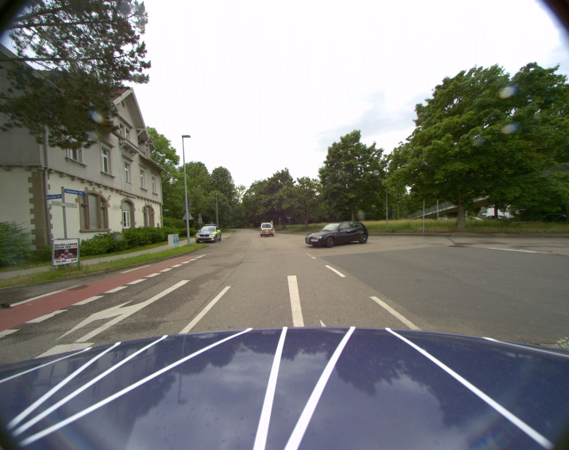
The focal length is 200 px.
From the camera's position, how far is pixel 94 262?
32.6ft

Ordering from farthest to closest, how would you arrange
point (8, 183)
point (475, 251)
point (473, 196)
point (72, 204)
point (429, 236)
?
point (473, 196), point (429, 236), point (72, 204), point (8, 183), point (475, 251)

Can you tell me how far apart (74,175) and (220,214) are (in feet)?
131

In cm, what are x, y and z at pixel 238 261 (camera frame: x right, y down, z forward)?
(-216, 154, 907)

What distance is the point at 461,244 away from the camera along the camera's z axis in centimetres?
1132

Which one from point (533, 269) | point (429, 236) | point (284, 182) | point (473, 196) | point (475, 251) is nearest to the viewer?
point (533, 269)

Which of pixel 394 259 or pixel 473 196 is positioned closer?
pixel 394 259

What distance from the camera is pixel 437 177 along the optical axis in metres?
15.3

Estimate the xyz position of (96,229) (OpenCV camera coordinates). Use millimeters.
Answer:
(-13413, 182, 14134)

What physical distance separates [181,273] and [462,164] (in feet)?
65.7

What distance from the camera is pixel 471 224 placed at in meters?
21.7

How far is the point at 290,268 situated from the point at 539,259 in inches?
334

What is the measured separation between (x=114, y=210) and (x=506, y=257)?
23.7 meters

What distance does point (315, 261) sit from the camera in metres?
8.30

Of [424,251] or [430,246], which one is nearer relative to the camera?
[424,251]

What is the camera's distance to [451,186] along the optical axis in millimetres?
18198

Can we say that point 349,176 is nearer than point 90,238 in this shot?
No

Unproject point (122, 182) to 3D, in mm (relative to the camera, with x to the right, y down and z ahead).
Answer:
(-13971, -3878, 17155)

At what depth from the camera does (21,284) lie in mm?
6180

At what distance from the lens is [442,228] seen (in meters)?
20.2

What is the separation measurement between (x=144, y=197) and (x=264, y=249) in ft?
54.3

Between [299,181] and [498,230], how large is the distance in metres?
23.4

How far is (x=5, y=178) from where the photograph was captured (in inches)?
383
